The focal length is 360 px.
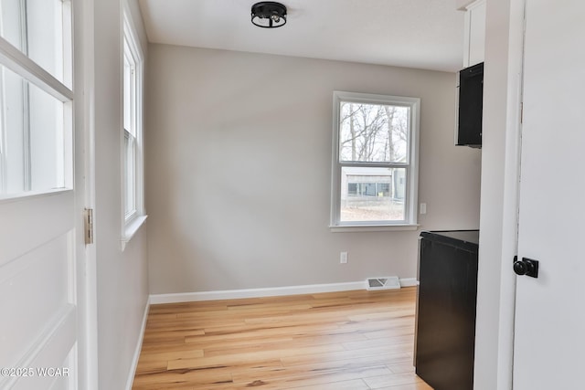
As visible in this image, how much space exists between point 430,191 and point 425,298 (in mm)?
2204

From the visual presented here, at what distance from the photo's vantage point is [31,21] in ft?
2.72

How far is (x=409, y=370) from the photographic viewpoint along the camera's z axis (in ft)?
7.92

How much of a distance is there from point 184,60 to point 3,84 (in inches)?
120

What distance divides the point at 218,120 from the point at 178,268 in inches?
60.3

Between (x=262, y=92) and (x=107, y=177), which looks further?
(x=262, y=92)

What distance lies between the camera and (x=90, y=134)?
114cm

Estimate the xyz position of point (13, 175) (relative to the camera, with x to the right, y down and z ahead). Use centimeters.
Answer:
(-57, -4, 73)

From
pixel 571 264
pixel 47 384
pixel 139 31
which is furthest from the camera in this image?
pixel 139 31

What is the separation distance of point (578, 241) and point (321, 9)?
2.24 meters

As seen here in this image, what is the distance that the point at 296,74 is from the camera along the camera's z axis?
12.4 feet

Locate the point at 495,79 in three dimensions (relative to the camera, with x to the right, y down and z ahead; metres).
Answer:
(0.87, -0.49, 1.55)

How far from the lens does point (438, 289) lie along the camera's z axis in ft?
7.07

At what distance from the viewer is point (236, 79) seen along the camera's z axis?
11.9 ft

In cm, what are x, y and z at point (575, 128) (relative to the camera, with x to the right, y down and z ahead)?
(92, -22, 118)

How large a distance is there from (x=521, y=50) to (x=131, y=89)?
2474mm

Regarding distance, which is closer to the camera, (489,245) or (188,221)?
(489,245)

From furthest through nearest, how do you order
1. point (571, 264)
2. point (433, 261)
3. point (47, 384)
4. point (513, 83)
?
point (433, 261), point (513, 83), point (571, 264), point (47, 384)

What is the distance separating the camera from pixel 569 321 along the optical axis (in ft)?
3.92

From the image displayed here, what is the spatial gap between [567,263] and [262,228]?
285cm

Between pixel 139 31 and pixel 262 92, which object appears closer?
pixel 139 31

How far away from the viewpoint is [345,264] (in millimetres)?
4023

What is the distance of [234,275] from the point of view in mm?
3725
